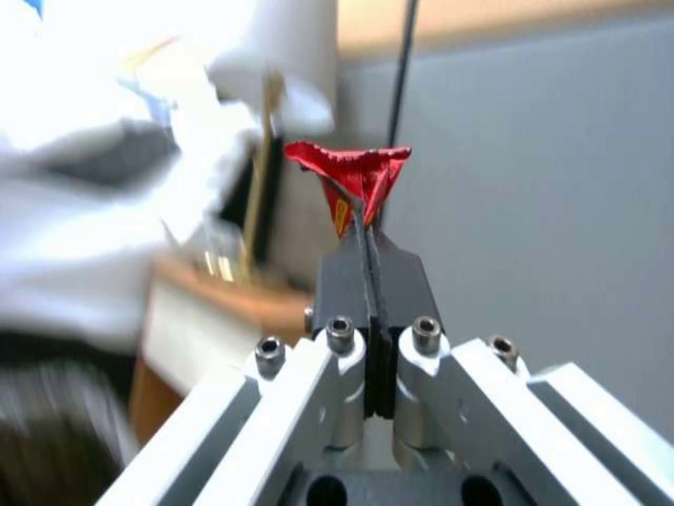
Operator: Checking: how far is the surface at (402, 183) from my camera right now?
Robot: approx. 73.6 centimetres
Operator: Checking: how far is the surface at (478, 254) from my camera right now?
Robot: approx. 63.7 centimetres
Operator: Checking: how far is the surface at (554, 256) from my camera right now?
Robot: approx. 56.3 centimetres
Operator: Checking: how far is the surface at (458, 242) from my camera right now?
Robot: approx. 65.9 centimetres
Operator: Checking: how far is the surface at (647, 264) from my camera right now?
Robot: approx. 49.5 centimetres
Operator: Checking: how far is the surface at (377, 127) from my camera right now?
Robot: approx. 77.7 centimetres
